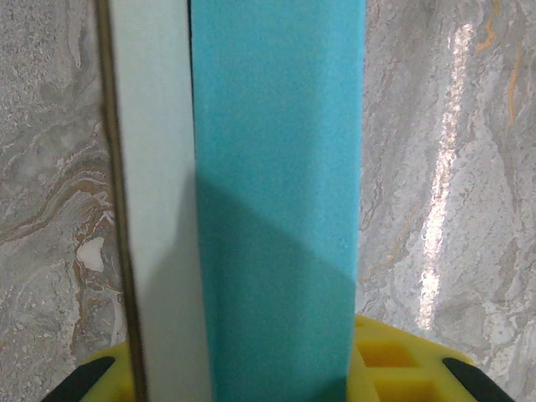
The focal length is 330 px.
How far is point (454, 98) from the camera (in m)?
0.169
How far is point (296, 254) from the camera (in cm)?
5.3
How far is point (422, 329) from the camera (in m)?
0.186
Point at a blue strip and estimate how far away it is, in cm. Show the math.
Pixel: (278, 64)
Edges: (198, 201), (358, 201)
Span in the image = 358 - 198 = 160 px
Real span ~ 2.6 cm
Distance from the camera = focal length * real span / span in the image = 330 * 2.6 / 160 = 5.4 cm
